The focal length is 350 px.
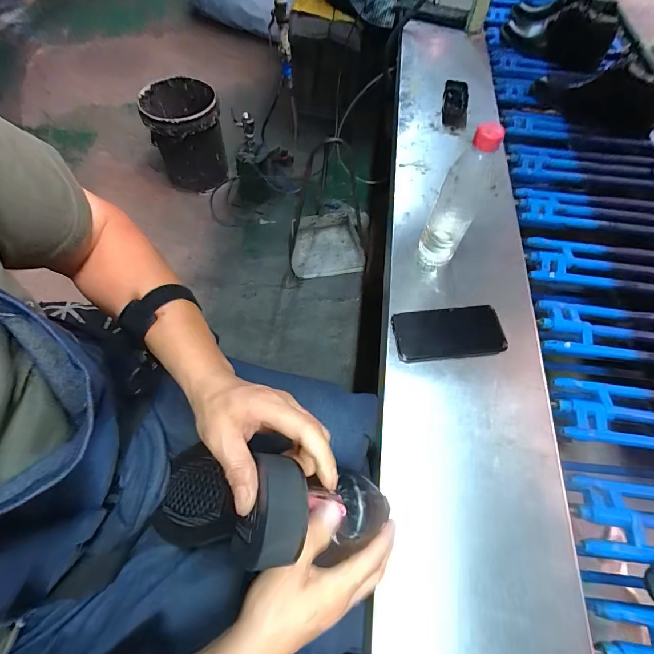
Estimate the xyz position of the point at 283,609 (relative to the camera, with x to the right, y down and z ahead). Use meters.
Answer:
(-0.032, 0.208, 0.255)

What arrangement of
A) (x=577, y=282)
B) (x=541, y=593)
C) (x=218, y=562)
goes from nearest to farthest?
1. (x=218, y=562)
2. (x=541, y=593)
3. (x=577, y=282)

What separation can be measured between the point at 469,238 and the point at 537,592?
0.501 metres

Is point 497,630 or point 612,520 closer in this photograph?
point 497,630

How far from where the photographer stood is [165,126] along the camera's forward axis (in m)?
1.565

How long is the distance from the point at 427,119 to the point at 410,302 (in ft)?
1.630

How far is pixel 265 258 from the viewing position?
1.612m

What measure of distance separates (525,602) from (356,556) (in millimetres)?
243

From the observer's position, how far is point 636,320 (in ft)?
2.036

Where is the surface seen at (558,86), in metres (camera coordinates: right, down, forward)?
(0.615, -0.638, 0.919)

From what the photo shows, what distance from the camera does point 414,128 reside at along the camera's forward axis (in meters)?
0.831

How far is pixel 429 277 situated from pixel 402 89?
56.7 centimetres

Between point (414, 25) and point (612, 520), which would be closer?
point (612, 520)

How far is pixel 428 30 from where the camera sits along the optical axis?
3.551 ft

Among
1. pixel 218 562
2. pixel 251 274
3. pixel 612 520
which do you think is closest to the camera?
pixel 218 562

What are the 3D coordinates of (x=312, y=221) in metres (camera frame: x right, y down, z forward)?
(-0.073, -0.527, 1.734)

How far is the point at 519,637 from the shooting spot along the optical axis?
1.222ft

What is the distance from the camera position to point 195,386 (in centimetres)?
30.6

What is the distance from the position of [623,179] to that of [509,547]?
86.3 centimetres

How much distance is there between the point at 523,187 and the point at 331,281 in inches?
36.52

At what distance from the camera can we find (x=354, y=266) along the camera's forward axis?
163.2cm

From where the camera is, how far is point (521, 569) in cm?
40.1

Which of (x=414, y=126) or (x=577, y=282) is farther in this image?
(x=414, y=126)
